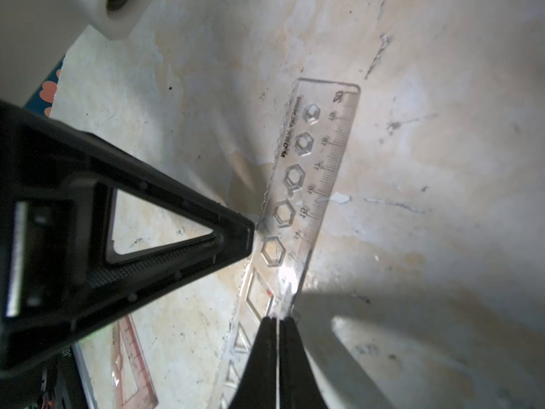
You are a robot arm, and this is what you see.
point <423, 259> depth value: 8 cm
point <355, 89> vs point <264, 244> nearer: Point <355, 89>
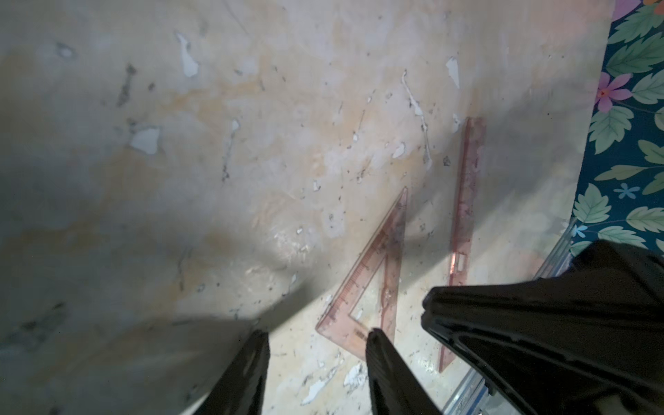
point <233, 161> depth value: 8 cm
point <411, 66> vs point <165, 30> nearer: Point <165, 30>
